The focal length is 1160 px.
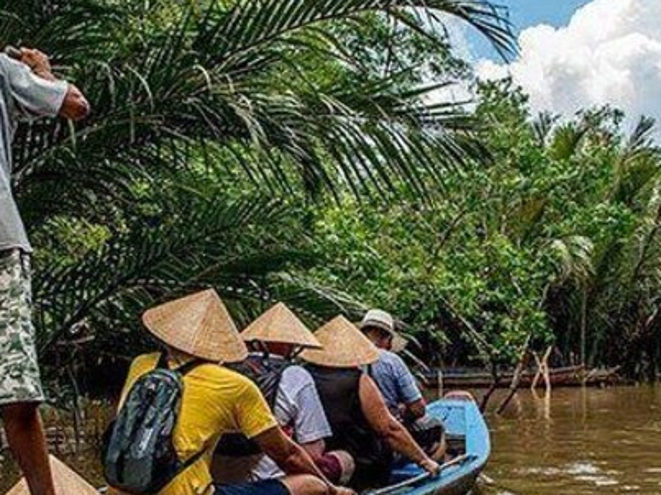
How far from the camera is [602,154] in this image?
22.9 m

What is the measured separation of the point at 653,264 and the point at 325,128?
19805 millimetres

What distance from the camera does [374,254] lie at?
1380 cm

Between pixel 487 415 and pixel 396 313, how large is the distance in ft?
7.92

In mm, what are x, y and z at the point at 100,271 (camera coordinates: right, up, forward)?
(-1630, -169, 8192)

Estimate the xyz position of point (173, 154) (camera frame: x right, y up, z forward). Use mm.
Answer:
(-1072, 629, 7899)

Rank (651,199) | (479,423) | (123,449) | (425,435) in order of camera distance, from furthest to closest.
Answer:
(651,199), (479,423), (425,435), (123,449)

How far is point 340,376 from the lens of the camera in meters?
6.74

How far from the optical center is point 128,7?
310 inches

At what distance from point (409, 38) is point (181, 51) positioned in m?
2.90

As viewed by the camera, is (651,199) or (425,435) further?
(651,199)

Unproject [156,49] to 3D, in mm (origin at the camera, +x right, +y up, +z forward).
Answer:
(-1097, 1244, 7340)

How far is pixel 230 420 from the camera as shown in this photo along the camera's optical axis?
16.9ft

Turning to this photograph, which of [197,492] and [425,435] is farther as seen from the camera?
[425,435]

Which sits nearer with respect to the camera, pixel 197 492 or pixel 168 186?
pixel 197 492

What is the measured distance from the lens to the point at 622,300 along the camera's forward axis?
86.9ft

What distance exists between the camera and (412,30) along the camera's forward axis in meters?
7.51

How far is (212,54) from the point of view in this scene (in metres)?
7.26

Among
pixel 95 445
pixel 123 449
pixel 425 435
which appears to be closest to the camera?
pixel 123 449

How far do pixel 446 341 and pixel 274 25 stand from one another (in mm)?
9256

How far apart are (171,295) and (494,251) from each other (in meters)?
8.82

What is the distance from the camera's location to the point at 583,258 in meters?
24.2

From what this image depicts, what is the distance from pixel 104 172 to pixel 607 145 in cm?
2087
